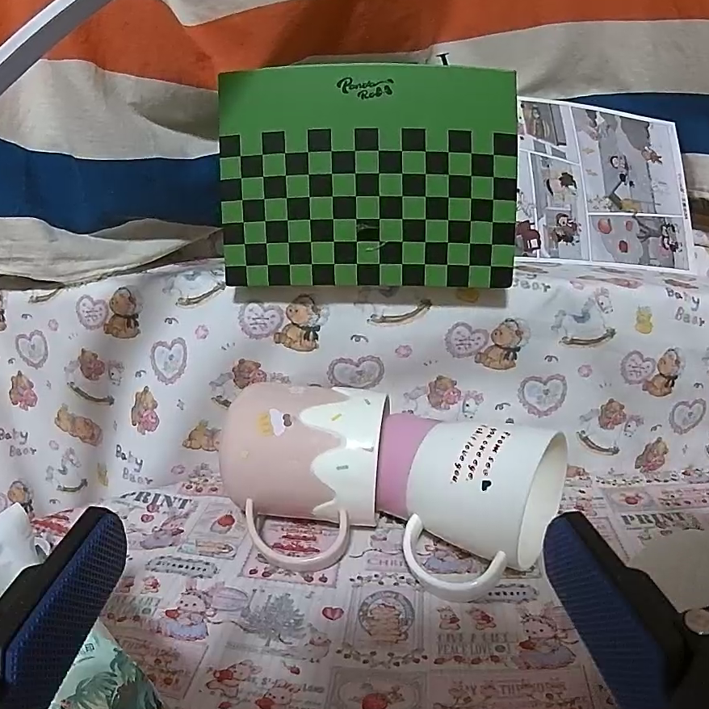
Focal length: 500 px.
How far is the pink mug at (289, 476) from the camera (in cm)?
28.5
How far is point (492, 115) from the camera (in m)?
0.244
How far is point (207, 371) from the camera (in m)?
0.324
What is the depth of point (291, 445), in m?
0.268
